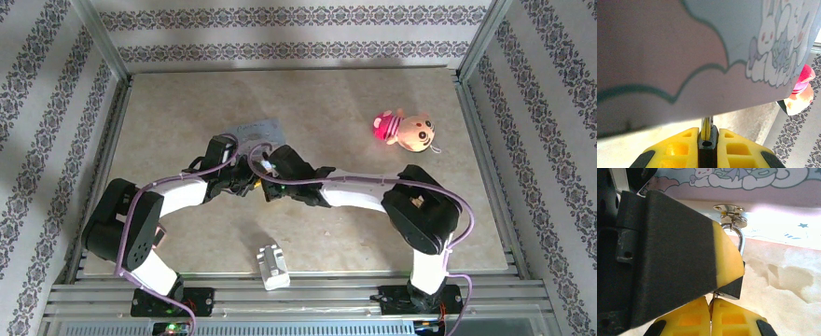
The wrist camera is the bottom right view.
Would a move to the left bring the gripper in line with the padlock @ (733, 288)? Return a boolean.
False
